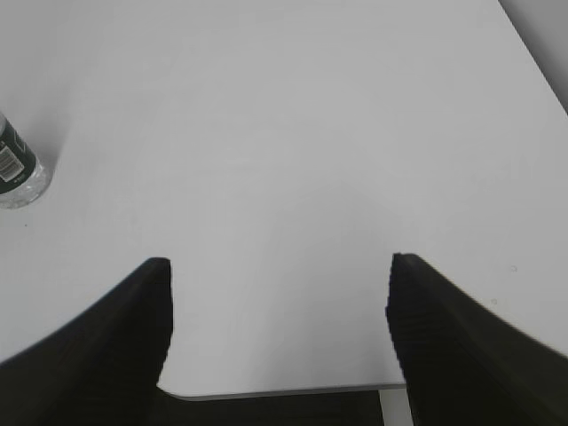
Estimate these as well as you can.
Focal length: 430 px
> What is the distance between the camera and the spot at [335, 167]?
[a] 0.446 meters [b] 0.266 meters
[a] 0.446 meters
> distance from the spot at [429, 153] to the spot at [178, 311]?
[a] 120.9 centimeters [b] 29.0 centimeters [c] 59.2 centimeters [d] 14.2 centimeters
[b] 29.0 centimeters
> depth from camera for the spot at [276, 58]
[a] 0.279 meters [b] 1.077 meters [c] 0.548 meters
[c] 0.548 meters
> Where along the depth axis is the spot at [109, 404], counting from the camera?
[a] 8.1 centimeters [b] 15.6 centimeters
[a] 8.1 centimeters
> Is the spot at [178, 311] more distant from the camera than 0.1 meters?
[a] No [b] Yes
[b] Yes
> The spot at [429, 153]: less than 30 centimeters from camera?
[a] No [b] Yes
[a] No
